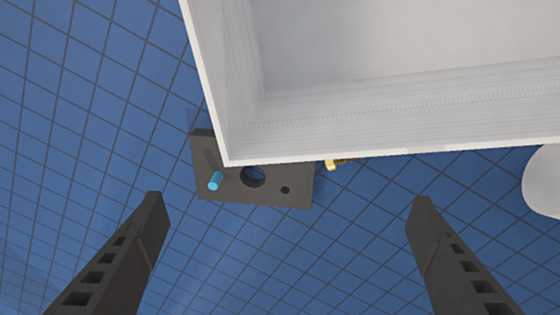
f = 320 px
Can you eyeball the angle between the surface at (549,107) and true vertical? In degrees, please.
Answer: 0°
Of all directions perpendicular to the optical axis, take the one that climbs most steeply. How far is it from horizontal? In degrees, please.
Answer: 30°
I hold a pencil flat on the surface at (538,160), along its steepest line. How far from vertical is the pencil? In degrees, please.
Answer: 0°
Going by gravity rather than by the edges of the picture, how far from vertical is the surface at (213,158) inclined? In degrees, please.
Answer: 90°
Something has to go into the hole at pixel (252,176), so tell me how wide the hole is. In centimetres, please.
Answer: 2 centimeters
